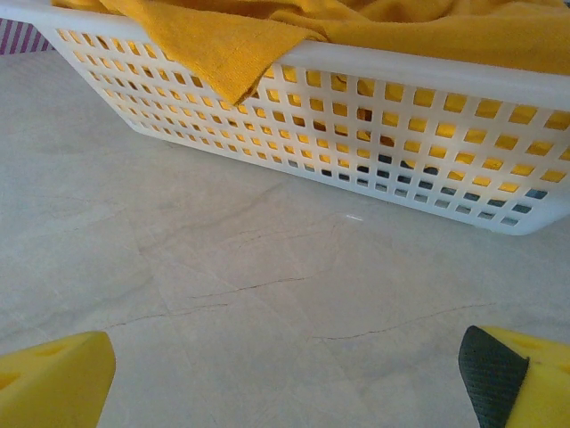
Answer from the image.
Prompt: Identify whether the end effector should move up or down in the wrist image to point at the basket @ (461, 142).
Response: up

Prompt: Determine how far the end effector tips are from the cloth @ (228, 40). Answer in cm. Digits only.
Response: 10.2

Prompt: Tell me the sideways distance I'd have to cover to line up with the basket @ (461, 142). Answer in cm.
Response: 6.9 to the right

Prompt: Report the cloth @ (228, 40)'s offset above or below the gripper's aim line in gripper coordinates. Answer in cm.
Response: 7.3 up

